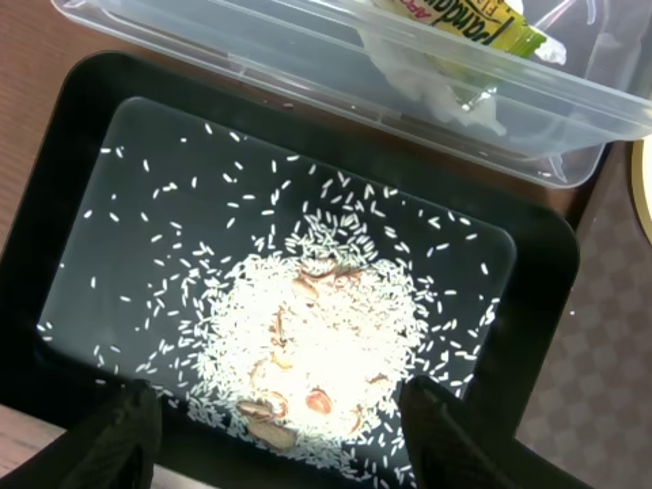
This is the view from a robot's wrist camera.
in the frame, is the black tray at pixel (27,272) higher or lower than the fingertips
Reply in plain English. In the frame, the black tray at pixel (27,272) appears higher than the fingertips.
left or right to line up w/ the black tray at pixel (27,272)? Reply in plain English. Pretty sure it's left.
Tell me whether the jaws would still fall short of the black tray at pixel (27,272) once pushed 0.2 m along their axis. No.
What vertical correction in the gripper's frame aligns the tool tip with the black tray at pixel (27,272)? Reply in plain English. You'd move 0.047 m down.
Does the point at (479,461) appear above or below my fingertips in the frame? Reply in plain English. In the frame, the point at (479,461) is below the fingertips.
